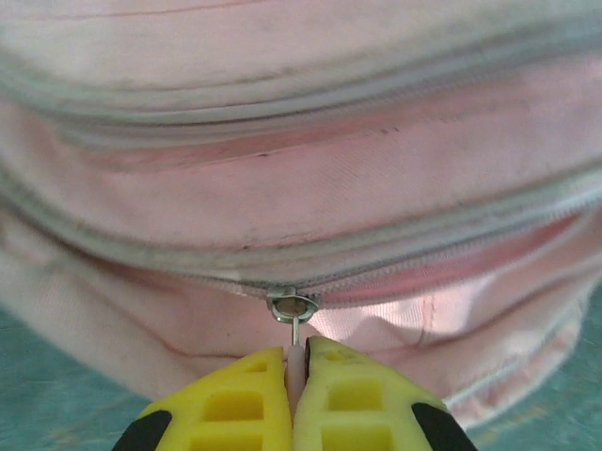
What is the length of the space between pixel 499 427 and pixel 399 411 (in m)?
0.178

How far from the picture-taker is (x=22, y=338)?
15.2cm

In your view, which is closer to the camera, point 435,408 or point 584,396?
point 435,408

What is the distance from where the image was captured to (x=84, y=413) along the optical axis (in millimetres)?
153

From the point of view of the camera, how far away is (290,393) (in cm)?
6.9

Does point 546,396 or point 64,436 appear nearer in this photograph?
point 64,436

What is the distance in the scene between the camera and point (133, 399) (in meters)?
0.158

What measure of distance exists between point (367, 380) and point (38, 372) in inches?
5.82

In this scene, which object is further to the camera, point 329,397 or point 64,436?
point 64,436

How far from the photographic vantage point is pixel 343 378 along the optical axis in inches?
2.84

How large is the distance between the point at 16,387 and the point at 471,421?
211mm

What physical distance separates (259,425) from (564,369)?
22.3 centimetres

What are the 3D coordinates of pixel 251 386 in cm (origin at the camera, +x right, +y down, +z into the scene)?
(-0.9, 3.2, 7.3)

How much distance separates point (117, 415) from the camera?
155 mm

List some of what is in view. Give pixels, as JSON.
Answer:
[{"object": "zip slider", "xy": [291, 303]}]

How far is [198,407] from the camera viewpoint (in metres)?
0.064

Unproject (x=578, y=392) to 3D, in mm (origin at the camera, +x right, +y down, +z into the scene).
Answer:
(160, 94, 208)

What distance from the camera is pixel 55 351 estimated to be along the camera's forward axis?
0.154 meters
